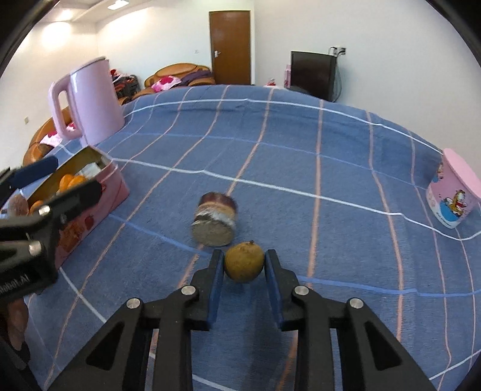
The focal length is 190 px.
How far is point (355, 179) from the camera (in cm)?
20.2
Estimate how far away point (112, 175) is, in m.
0.16
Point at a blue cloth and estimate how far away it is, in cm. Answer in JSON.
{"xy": [334, 174], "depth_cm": 20.7}
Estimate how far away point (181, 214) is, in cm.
16.9
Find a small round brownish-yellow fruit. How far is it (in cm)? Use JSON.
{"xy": [244, 258], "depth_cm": 10.7}
